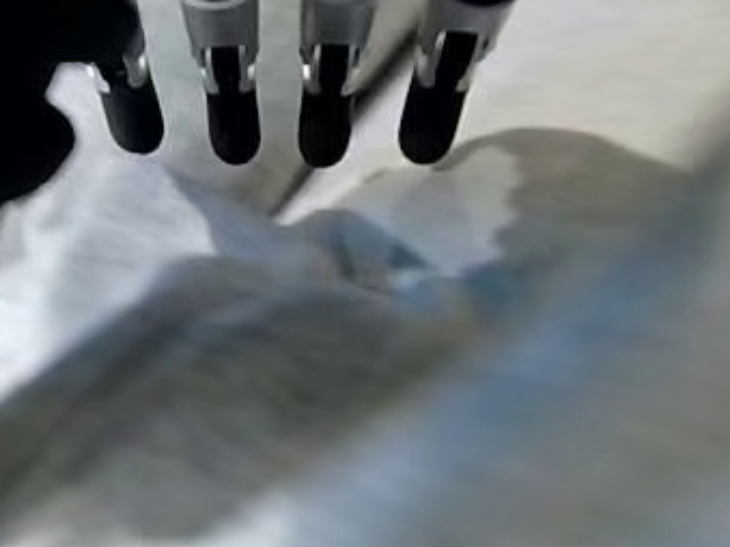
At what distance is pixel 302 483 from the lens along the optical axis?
0.091m

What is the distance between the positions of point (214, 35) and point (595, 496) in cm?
10.6

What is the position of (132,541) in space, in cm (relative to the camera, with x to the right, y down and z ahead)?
(-3.4, 3.9, 9.6)

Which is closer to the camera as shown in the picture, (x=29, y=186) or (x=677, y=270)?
(x=29, y=186)

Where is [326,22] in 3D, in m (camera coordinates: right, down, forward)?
(-0.008, -0.050, 0.135)

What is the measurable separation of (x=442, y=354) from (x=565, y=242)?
38 millimetres

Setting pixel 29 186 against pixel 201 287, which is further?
pixel 201 287

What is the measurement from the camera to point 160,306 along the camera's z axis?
0.112 m

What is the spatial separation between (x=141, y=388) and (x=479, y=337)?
55 mm

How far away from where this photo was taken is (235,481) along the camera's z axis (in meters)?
0.095

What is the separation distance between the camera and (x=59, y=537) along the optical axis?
9.4cm

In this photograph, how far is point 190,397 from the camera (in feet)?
0.352

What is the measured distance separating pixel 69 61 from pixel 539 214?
9.9cm

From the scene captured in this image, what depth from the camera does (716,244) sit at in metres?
0.099

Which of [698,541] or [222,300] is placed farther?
[222,300]

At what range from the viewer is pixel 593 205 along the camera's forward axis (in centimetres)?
13.7

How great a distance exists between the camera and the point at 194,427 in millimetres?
103
